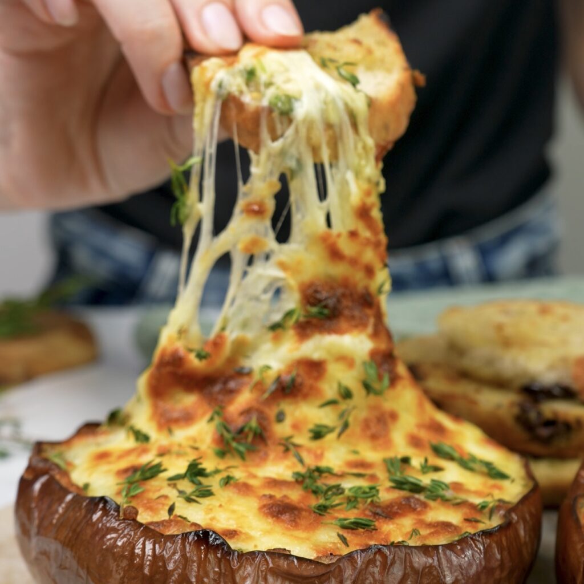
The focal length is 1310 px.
camera-to-pixel 220,355 distance: 41.3 cm
the toasted bread slice at pixel 341,62 distance to camera: 42.4 cm
the melted cheese at pixel 291,354 depth: 41.0 cm
estimated depth of the fresh thyme sprig at pixel 468,461: 40.3 cm
